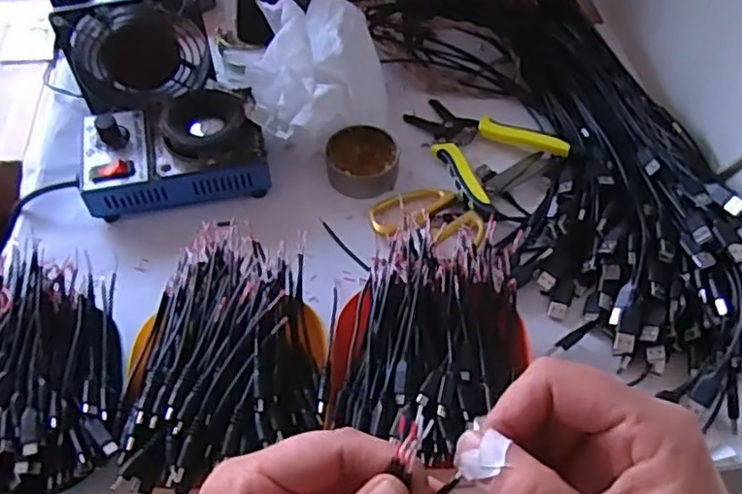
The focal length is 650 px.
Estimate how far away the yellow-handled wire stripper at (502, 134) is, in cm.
59.0
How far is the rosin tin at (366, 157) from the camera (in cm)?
58.1
